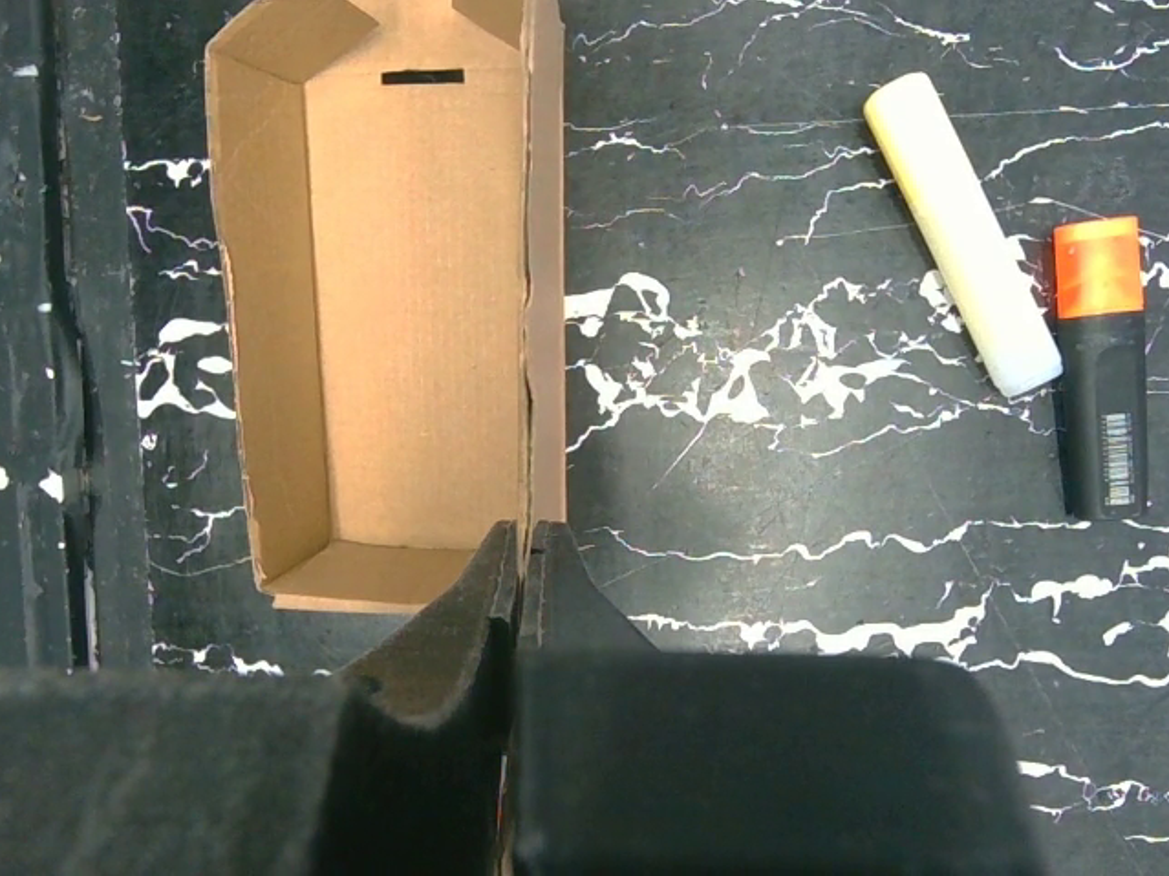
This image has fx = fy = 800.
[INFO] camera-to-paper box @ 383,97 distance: 11.0 in
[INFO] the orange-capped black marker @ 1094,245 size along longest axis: 4.1 in
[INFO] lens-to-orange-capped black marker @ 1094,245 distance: 10.6 in
